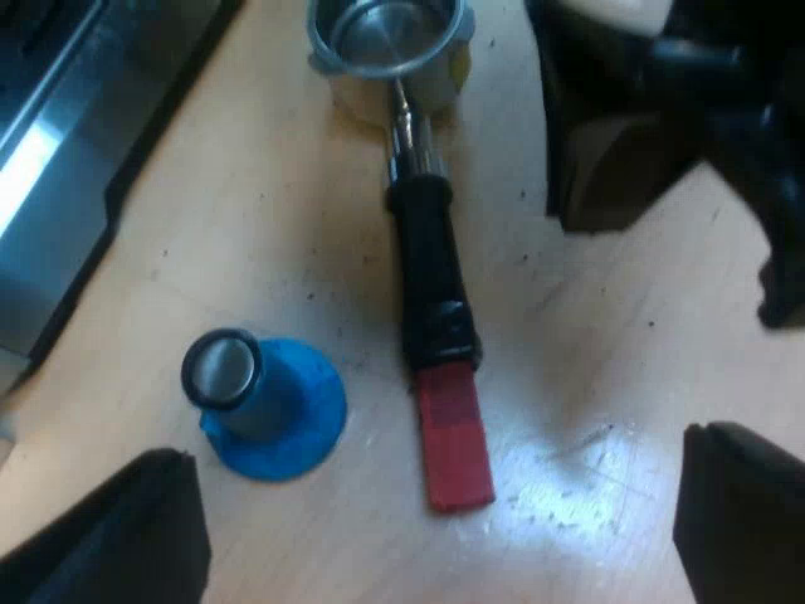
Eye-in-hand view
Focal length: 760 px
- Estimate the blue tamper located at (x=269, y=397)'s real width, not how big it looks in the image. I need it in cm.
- I'd estimate 4.8 cm.
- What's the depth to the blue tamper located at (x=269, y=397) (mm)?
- Its depth is about 224 mm.
